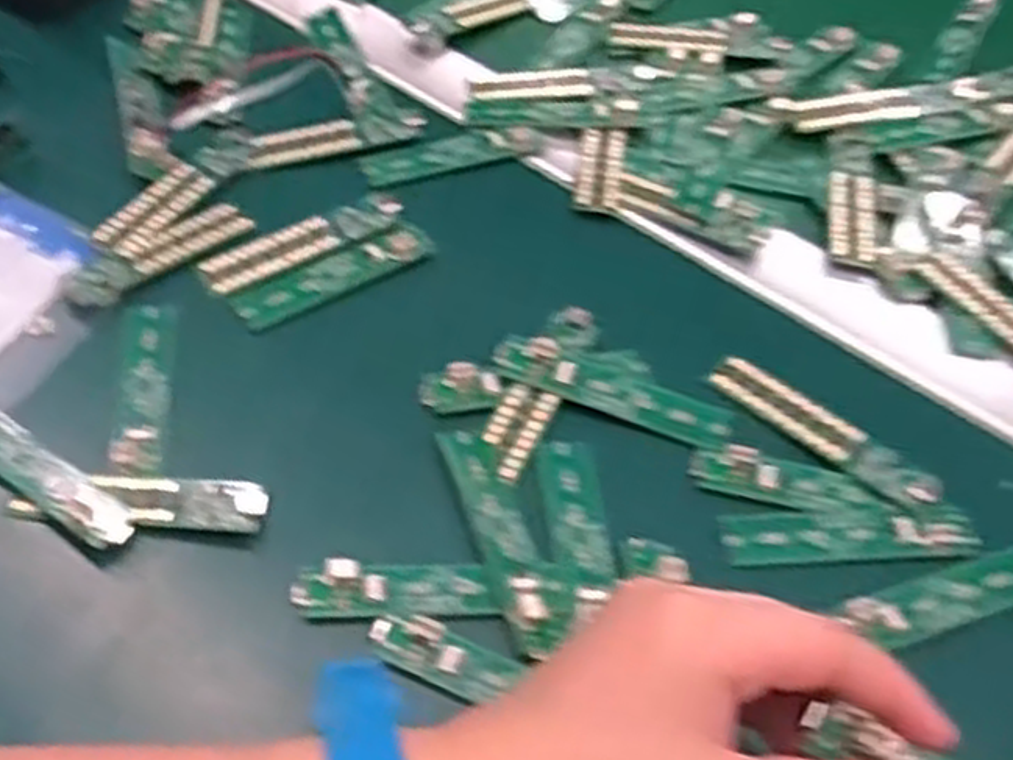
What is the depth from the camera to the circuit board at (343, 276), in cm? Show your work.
Edge pixels: (238, 317), (428, 236)
Physical size across the view ~ 8.1 cm
Apparent size = sqrt((428 - 238)**2 + (317 - 236)**2) = 207 px
Focal length ~ 1150 px
Distance = focal length * physical size / apparent size = 1150 * 8.1 / 207 = 45.0 cm
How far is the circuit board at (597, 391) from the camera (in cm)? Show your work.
Edge pixels: (499, 344), (732, 430)
Physical size across the view ~ 9.0 cm
Apparent size = sqrt((732 - 499)**2 + (430 - 344)**2) = 248 px
Distance = focal length * physical size / apparent size = 1150 * 9.0 / 248 = 41.7 cm
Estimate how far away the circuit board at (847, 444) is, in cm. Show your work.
Edge pixels: (718, 364), (951, 511)
Physical size across the view ~ 9.8 cm
Apparent size = sqrt((951 - 718)**2 + (511 - 364)**2) = 275 px
Distance = focal length * physical size / apparent size = 1150 * 9.8 / 275 = 41.0 cm
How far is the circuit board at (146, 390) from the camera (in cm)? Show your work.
Edge pixels: (154, 305), (133, 476)
Physical size across the view ~ 6.1 cm
Apparent size = sqrt((154 - 133)**2 + (476 - 305)**2) = 172 px
Distance = focal length * physical size / apparent size = 1150 * 6.1 / 172 = 40.8 cm
